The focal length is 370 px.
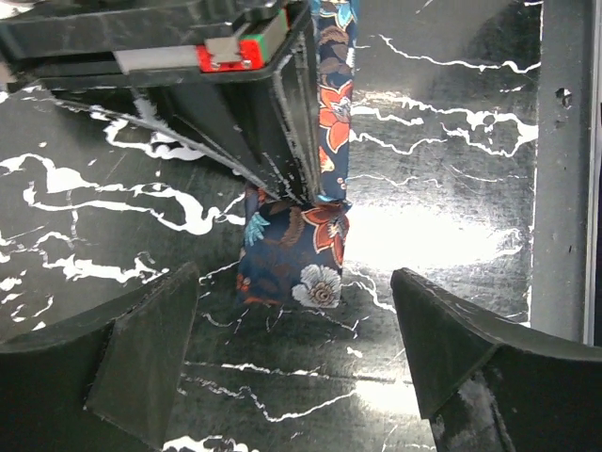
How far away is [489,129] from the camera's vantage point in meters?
0.197

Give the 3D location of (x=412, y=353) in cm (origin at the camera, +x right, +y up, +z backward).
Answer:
(3.9, -4.4, -12.8)

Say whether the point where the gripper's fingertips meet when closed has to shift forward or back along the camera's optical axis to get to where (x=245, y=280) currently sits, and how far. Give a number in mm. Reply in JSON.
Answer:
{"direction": "forward", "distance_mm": 38}

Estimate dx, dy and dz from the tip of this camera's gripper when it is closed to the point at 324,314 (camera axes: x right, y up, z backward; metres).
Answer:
(0.013, -0.025, -0.042)

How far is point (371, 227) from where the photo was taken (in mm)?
194

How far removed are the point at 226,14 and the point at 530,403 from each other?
11.2 cm

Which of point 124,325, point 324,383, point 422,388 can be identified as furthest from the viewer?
point 324,383

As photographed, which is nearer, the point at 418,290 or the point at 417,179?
the point at 418,290

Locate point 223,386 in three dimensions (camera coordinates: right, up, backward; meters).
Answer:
(-0.041, -0.081, -0.189)

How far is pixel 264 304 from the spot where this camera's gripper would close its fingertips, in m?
0.050

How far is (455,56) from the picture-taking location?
19.9cm

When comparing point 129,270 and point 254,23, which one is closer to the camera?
point 254,23

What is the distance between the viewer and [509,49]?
19.9 centimetres

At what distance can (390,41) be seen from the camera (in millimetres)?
200

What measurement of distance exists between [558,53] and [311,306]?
0.677 feet

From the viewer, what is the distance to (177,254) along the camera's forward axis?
0.634ft

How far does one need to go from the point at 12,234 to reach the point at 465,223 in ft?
0.793

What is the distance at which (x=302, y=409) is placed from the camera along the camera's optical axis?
0.188 m

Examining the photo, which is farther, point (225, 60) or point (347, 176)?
point (347, 176)

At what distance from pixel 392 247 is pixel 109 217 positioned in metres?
0.151

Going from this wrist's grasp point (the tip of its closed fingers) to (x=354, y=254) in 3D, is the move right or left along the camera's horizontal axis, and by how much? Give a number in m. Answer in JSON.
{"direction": "right", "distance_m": 0.029}

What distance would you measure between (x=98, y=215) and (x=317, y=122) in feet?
0.417

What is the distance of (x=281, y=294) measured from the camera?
0.614 feet

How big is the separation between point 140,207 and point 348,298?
4.74 inches

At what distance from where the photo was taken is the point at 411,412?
0.188 m

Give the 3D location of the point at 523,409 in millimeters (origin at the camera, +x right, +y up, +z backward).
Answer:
(40, -33, -66)

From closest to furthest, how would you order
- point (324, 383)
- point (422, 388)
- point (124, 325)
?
point (124, 325), point (422, 388), point (324, 383)
